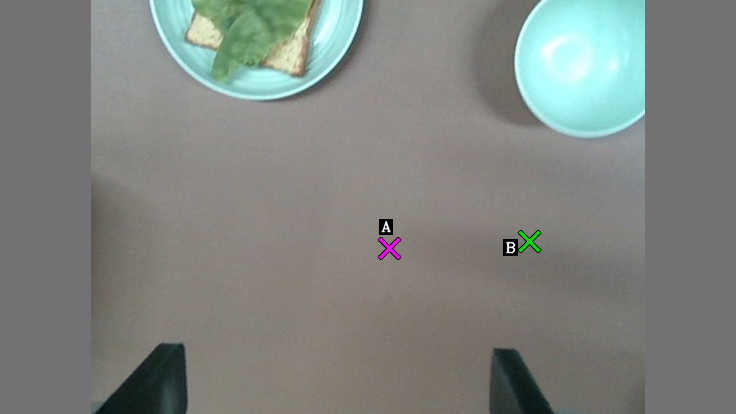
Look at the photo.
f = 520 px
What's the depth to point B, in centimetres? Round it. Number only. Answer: 53
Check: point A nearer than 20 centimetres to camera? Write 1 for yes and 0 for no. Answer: 0
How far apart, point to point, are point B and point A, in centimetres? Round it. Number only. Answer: 14
